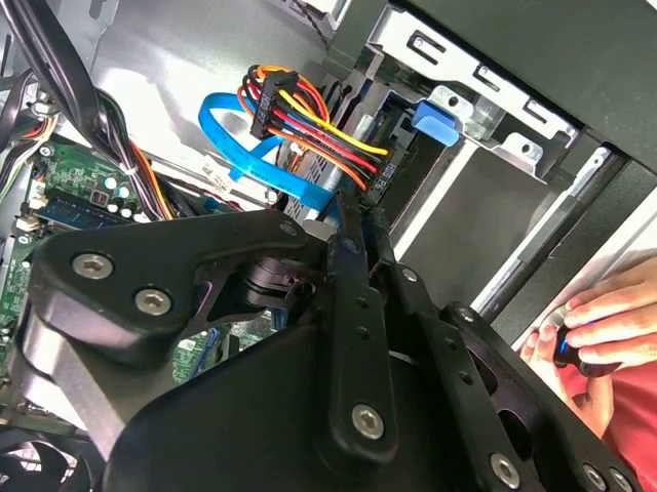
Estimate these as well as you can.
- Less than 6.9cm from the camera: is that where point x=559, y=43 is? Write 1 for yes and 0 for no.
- 0
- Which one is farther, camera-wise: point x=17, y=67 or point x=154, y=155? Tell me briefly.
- Of point x=17, y=67 and point x=154, y=155, the camera is farther from point x=154, y=155.
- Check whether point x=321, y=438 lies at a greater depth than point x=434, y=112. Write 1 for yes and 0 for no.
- 0
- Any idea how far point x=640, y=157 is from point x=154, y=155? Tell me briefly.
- The distance from point x=640, y=157 to point x=154, y=155 is 28.1cm.
